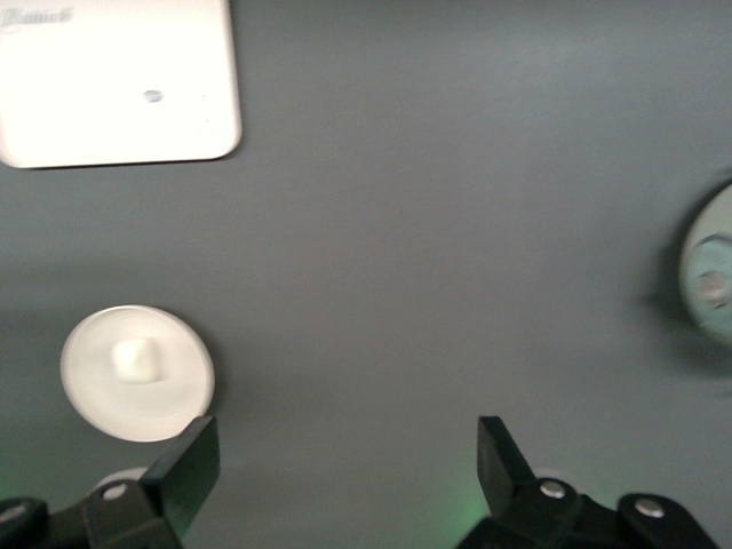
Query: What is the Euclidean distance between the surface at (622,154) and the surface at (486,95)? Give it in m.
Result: Roughly 0.192 metres in a straight line.
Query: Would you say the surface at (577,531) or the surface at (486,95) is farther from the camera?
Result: The surface at (486,95) is farther.
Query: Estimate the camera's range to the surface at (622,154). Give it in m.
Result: It's roughly 0.561 metres from the lens.
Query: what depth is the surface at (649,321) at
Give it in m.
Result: Close to 0.609 metres.
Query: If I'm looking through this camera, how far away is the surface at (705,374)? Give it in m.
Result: 0.626 metres or so.
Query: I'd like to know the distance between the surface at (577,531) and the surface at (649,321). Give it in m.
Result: Approximately 0.619 metres.
